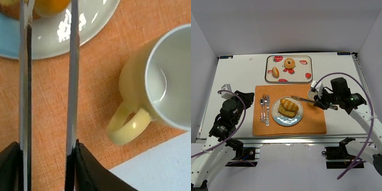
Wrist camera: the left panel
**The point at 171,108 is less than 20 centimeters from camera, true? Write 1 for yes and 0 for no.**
0

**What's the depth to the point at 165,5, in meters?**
0.316 meters

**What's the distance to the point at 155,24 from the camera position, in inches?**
12.4 inches

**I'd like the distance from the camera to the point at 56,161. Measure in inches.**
11.3 inches

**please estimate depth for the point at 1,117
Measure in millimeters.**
277 millimeters

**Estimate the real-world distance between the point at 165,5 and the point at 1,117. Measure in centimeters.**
21.6 centimeters

